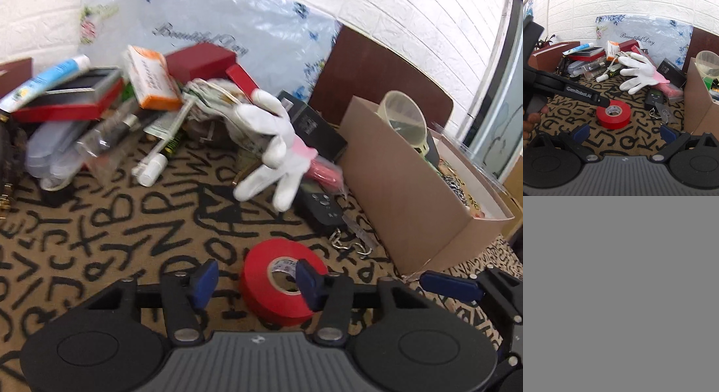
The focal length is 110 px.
Operator: Give me the depth of the glove at (x=638, y=72).
a. 29.8 cm b. 130.1 cm c. 14.3 cm d. 62.2 cm
Robot: a.
Operator: From the camera, how far is the point at (x=572, y=93)?
a. 54.6 cm b. 26.0 cm c. 114.7 cm d. 12.3 cm
Robot: d.
Operator: How far is the point at (x=657, y=170) from me, looking through this camera?
a. 2.1 cm b. 6.5 cm c. 4.4 cm d. 3.0 cm
Robot: c.
Operator: When you look at this photo, can you tell me which of the two, the point at (x=541, y=53) or the point at (x=634, y=136), is positioned farther away from the camera that took it?
a. the point at (x=634, y=136) b. the point at (x=541, y=53)
Robot: b.
Operator: The point at (x=685, y=59) or the point at (x=568, y=92), farther from camera?
a. the point at (x=685, y=59) b. the point at (x=568, y=92)
Robot: a.
Operator: What's the depth to the point at (x=628, y=131)?
a. 6.4 cm b. 21.2 cm c. 11.6 cm d. 38.6 cm
Robot: b.
